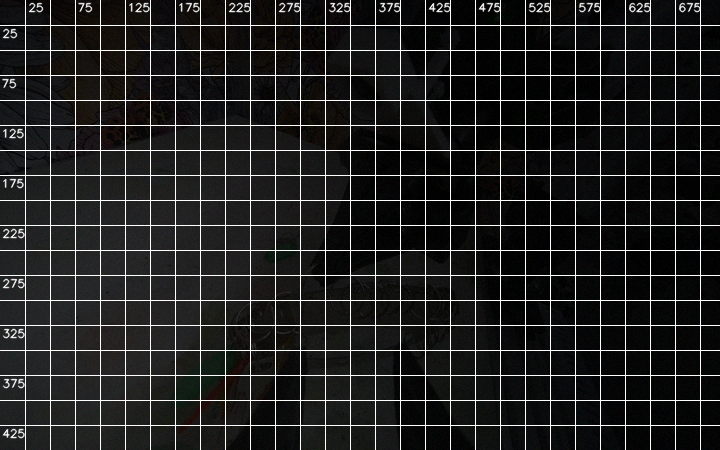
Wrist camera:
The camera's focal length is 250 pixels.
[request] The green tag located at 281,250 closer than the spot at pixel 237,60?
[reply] Yes.
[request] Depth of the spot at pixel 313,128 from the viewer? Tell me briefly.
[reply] The depth is 30.7 inches.
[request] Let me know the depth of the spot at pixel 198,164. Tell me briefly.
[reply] The camera is 19.8 inches from the spot at pixel 198,164.
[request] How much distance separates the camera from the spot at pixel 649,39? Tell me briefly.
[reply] Its depth is about 8.7 inches.
